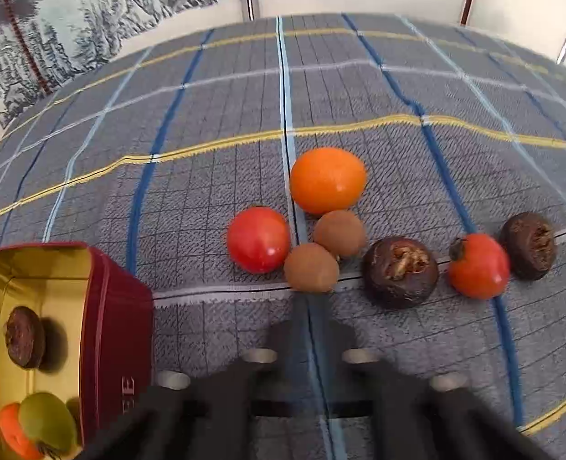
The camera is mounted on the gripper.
Estimate the camera's range to the point at (191, 124).
1: 21.3 cm 2: 10.6 cm
1
Estimate the distance between the camera and the point at (113, 111).
1: 36.5 cm 2: 12.0 cm 3: 25.2 cm 4: 17.4 cm
3
Which is further off, the point at (466, 76) or the point at (419, 393)?
1: the point at (419, 393) 2: the point at (466, 76)
2
Tell me the distance between the camera and the point at (162, 127).
1: 21.7 cm 2: 12.7 cm
1
Depth to the point at (517, 87), please.
1: 15.2 cm 2: 35.4 cm 3: 23.2 cm
3
Please tell me the depth of the point at (511, 286) as seen from the camera.
1: 26.3 cm 2: 12.0 cm
2
